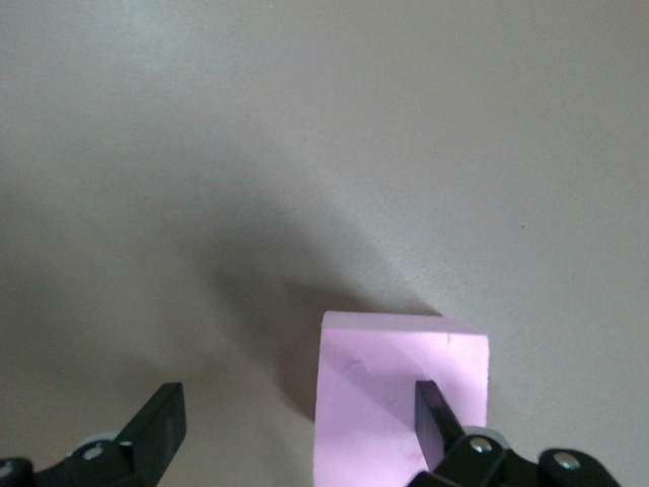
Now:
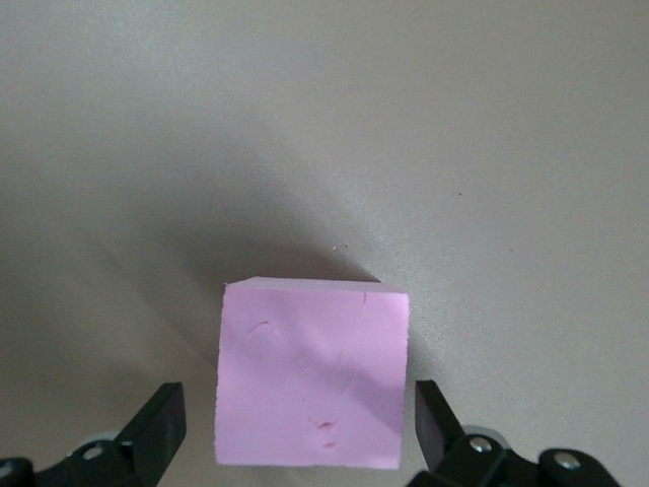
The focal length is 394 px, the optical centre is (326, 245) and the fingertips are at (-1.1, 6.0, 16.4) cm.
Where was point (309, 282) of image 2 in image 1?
[385, 318]
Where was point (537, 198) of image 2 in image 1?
[597, 229]
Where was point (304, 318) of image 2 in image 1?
[393, 357]
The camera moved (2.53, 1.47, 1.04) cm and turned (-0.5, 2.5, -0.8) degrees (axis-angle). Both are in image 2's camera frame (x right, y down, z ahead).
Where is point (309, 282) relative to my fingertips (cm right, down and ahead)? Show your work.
In image 1: (385, 318)
Lens distortion: small
Corrected for the turn = (385, 318) rotated by (0.5, -2.5, 0.8) degrees = (366, 315)
Parallax in x = 366 - 309 = 57 px
Pixels from centre = 366 - 326 = 40 px
Depth = (focal length * move right - pixels from centre * move ahead) / parallax = (394 * 2.53 - 40 * 1.04) / 57 = (996.82 - 41.6) / 57 = 955.22 / 57 = 16.8 cm
Right of the camera = (x - centre x) * depth / focal length = (309 - 326) * 16.8 / 394 = -0.7 cm
Down from the camera = (y - centre y) * depth / focal length = (282 - 245) * 16.8 / 394 = 1.6 cm
Offset = (right, down, depth) - fingertips = (-0.7, 1.6, 16.8) - (-1.1, 6.0, 16.4) = (0.4, -4.4, 0.4) cm
Is that point where the fingertips would close? no
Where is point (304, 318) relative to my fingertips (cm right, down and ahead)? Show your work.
In image 1: (393, 357)
Lens distortion: small
Corrected for the turn = (393, 357) rotated by (0.5, -2.5, 0.8) degrees = (374, 353)
Parallax in x = 374 - 304 = 70 px
Pixels from centre = 374 - 326 = 48 px
Depth = (focal length * move right - pixels from centre * move ahead) / parallax = (394 * 2.53 - 48 * 1.04) / 70 = (996.82 - 49.92) / 70 = 946.9 / 70 = 13.5 cm
Right of the camera = (x - centre x) * depth / focal length = (304 - 326) * 13.5 / 394 = -0.8 cm
Down from the camera = (y - centre y) * depth / focal length = (318 - 245) * 13.5 / 394 = 2.5 cm
Offset = (right, down, depth) - fingertips = (-0.8, 2.5, 13.5) - (-1.1, 6.0, 16.4) = (0.3, -3.5, -2.9) cm
Is that point where the fingertips would close? no
